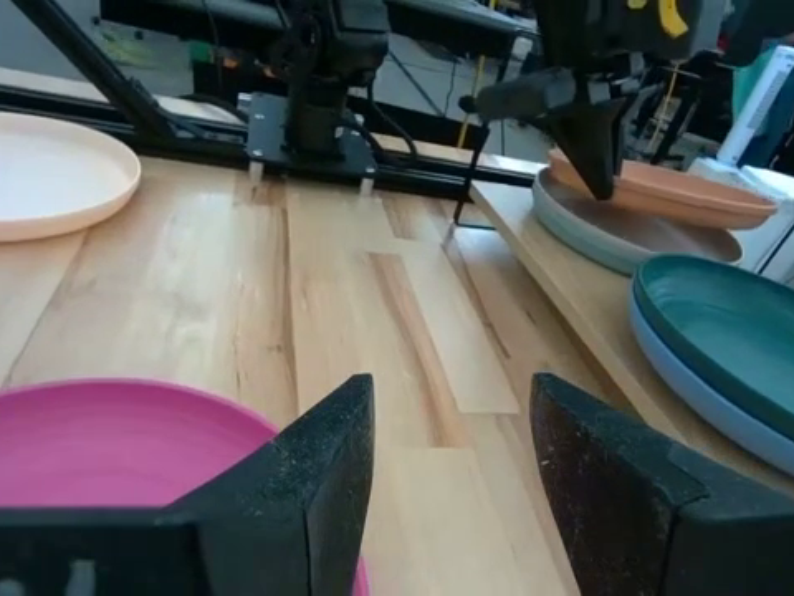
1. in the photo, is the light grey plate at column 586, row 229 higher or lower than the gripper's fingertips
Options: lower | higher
higher
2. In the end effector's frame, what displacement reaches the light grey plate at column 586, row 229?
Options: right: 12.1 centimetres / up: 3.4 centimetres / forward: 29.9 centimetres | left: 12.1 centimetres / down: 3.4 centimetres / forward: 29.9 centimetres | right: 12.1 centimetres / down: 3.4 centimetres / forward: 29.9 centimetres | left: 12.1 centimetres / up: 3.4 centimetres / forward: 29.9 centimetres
right: 12.1 centimetres / down: 3.4 centimetres / forward: 29.9 centimetres
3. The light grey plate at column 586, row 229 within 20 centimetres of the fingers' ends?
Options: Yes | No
No
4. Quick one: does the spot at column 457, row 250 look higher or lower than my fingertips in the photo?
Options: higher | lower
higher
